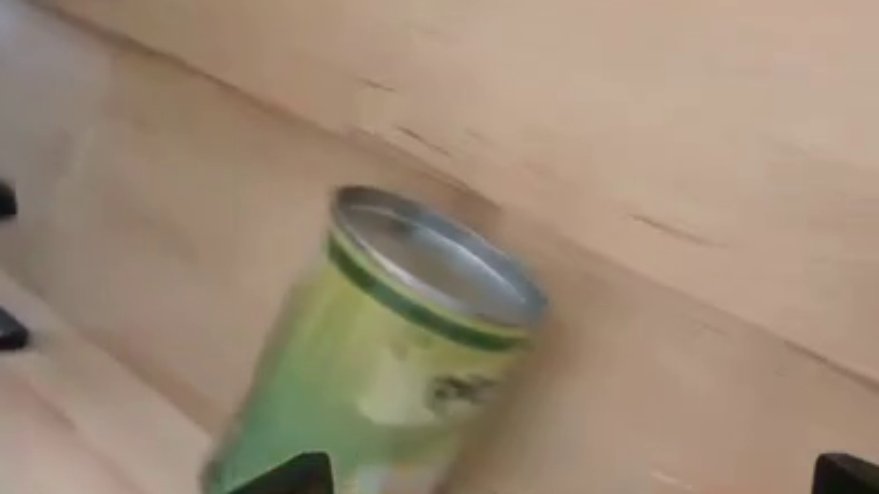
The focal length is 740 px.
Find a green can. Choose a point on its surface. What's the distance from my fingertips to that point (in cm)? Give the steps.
Where the fingertips would meet: pixel (585, 481), depth ≈ 10.9 cm
Green can: pixel (409, 323), depth ≈ 17.7 cm
Ahead = object depth − fingertip depth = 17.7 − 10.9 = 6.8 cm
Right of the fingertips ≈ -3.6 cm
Down from the fingertips ≈ -2.6 cm
Distance = √(ahead² + right² + down²) = √(6.8² + (-3.6)² + (-2.6)²) = 8.1 cm
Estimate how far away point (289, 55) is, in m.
0.274
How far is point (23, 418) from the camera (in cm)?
38.6
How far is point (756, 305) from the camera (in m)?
0.197
